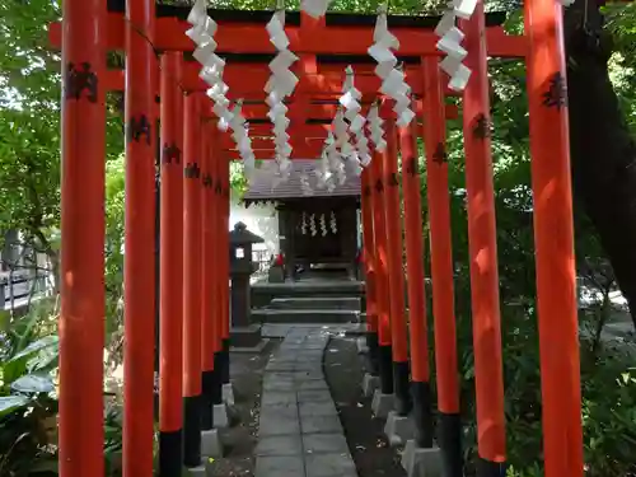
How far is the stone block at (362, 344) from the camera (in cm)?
908.2
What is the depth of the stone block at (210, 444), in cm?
488.7
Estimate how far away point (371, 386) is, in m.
6.822
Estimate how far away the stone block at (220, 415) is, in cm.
570.7
